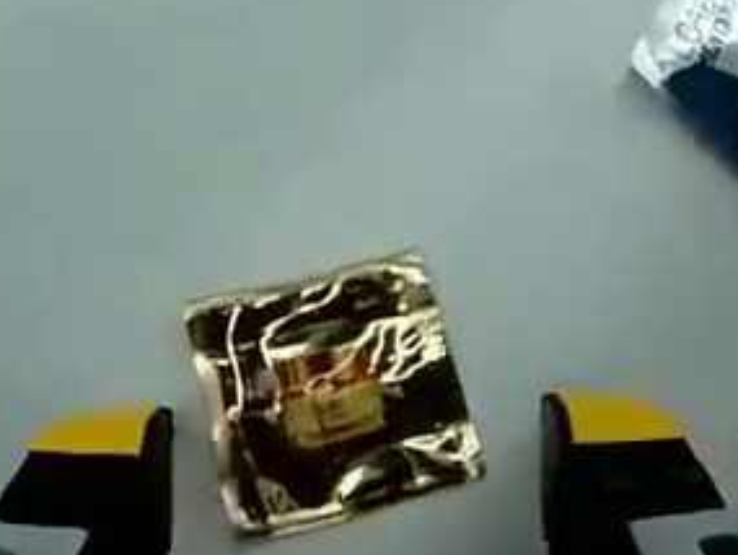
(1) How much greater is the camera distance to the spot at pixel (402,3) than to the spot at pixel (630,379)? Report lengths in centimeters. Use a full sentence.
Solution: Along the viewing axis, the spot at pixel (402,3) lies beyond the spot at pixel (630,379) by 3.1 cm.
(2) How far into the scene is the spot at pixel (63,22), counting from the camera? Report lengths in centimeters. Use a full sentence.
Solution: The distance between the lens and the spot at pixel (63,22) is 16.3 cm.
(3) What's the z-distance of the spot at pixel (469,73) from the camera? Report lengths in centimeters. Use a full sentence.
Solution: The z-distance from the camera to the spot at pixel (469,73) is 16.1 cm.
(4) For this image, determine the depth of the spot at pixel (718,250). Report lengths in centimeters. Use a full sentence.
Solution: Looking through the camera, the spot at pixel (718,250) is about 14.7 cm away.
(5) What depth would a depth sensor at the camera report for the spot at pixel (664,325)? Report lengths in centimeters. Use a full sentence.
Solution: The estimated depth of the spot at pixel (664,325) from the camera is 14.1 cm.
